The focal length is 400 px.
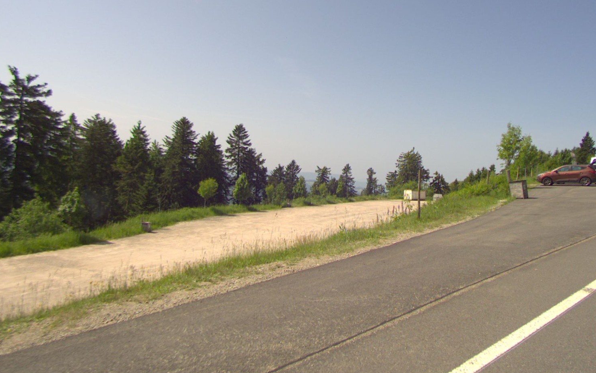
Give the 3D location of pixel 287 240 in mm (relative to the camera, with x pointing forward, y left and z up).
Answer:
(38779, 964, -4913)

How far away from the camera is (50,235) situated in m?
37.6

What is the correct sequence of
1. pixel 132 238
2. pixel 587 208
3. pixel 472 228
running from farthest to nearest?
pixel 132 238
pixel 587 208
pixel 472 228

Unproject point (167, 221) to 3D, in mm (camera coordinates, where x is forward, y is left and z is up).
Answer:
(46704, 14809, -3840)

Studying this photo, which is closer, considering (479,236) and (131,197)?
(479,236)

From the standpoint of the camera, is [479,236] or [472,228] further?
[472,228]

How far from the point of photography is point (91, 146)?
7383 centimetres

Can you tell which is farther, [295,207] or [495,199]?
[295,207]

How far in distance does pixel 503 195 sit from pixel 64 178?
7221cm

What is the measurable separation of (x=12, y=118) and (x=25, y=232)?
22.2 meters

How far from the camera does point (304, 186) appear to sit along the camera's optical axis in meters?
77.2

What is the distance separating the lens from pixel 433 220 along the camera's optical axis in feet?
41.2

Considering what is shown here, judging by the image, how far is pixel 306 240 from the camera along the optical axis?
128ft

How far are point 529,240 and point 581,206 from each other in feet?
29.0

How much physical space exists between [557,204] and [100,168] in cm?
7758

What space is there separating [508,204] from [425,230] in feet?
26.1

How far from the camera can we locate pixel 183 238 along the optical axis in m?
38.1

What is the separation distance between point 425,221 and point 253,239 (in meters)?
27.5

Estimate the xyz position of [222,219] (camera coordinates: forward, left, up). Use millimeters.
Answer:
(51952, 9546, -3964)

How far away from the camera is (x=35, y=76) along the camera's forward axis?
171 ft

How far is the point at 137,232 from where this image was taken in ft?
129

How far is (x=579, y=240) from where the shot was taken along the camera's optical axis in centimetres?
795

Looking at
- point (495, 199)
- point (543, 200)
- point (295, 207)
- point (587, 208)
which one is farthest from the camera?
point (295, 207)
